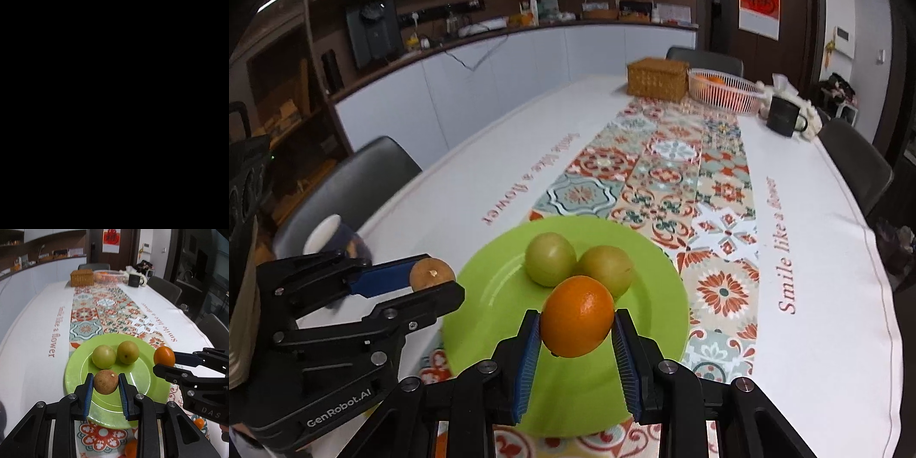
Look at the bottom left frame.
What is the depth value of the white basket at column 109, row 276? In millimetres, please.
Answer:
662 millimetres.
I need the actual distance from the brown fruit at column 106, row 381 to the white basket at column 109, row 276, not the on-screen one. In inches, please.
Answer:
30.1 inches.
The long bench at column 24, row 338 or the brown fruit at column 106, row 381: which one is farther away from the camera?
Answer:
The long bench.
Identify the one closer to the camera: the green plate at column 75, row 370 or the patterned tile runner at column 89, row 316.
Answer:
The green plate.
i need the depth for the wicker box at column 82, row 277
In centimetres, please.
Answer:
58.7 centimetres.
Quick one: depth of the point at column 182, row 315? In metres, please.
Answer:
0.493 metres.
